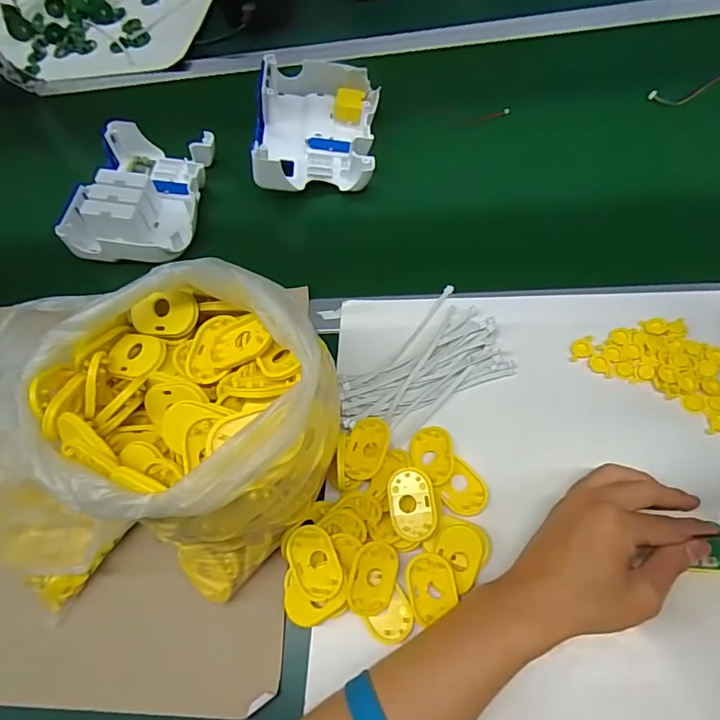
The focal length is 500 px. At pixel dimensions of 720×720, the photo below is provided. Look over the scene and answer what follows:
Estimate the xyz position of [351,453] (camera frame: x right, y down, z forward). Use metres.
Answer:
(-0.007, 0.081, 0.430)

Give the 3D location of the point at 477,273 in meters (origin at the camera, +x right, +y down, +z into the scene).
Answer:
(0.158, -0.117, 0.671)

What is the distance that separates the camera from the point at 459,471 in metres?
0.420

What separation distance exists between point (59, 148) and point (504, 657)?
3.257 feet

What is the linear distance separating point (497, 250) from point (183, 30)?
616 mm

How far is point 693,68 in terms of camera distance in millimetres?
737

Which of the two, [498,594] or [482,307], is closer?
[498,594]

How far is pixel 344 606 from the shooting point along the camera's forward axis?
0.383m

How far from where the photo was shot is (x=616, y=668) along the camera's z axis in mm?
358

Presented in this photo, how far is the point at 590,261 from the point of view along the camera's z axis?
2.152ft

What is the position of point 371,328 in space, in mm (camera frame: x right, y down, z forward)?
(12, -32, 498)

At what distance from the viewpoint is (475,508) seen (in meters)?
0.408

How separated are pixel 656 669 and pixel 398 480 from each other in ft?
0.729

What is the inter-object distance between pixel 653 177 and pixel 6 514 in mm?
757

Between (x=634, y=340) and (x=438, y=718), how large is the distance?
34.1 centimetres

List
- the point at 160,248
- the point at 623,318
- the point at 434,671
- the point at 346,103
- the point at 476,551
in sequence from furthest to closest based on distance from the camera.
the point at 346,103
the point at 160,248
the point at 623,318
the point at 476,551
the point at 434,671

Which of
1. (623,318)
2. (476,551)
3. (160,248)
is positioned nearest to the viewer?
(476,551)

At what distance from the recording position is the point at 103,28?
84.2 cm

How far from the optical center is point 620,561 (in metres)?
0.315

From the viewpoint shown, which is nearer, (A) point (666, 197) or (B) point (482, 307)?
(B) point (482, 307)

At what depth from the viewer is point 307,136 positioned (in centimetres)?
62.5

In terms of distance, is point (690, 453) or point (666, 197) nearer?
point (690, 453)

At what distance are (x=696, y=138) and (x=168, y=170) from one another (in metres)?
0.642
